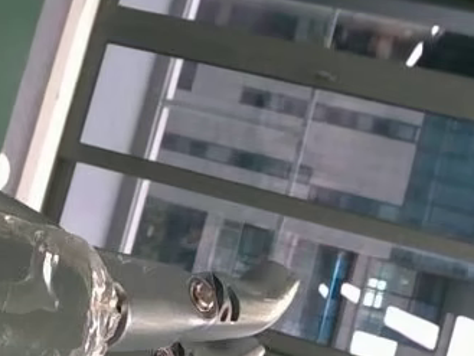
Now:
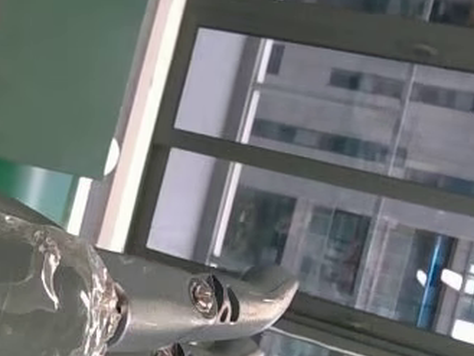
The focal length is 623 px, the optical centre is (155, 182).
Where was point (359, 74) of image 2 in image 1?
[268, 93]
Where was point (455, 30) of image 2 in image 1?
[354, 59]
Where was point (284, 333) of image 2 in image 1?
hidden
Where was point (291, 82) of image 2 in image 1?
[202, 100]
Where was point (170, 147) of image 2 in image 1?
[75, 162]
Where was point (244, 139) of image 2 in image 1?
[152, 154]
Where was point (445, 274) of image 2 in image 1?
[345, 287]
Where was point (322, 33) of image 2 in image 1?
[231, 53]
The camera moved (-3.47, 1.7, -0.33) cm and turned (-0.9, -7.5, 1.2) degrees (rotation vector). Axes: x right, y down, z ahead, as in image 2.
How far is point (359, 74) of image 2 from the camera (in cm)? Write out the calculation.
In image 1: (268, 93)
Lens distortion: small
Without the rotation = (268, 93) rotated by (0.9, 7.5, -1.2) degrees = (353, 77)
Parallax in x = 353 − 359 = -6 px, too small to triangulate
Estimated depth ≈ 232.2 cm
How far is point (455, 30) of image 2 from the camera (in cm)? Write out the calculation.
In image 1: (354, 59)
Lens distortion: small
Without the rotation = (354, 59) rotated by (0.9, 7.5, -1.2) degrees = (446, 37)
Parallax in x = 446 − 455 = -9 px, too small to triangulate
Estimated depth ≈ 218.8 cm
